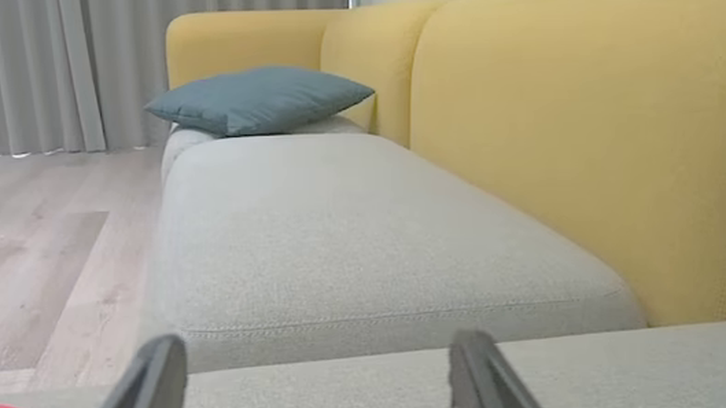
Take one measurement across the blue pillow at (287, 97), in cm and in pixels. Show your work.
True size ≈ 61.5 cm
Endpoints: (153, 113), (371, 88)
Apparent size = √((371 − 153)² + (113 − 88)²) = 219 px
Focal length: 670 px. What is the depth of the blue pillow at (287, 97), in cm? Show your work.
Depth = focal length × true size / apparent size = 670 × 61.5 / 219 = 188.2 cm
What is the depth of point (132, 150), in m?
3.636
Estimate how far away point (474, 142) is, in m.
1.296
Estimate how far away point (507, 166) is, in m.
1.153
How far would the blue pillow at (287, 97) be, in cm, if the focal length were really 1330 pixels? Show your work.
Depth = focal length × true size / apparent size = 1330 × 61.5 / 219 = 373.5 cm
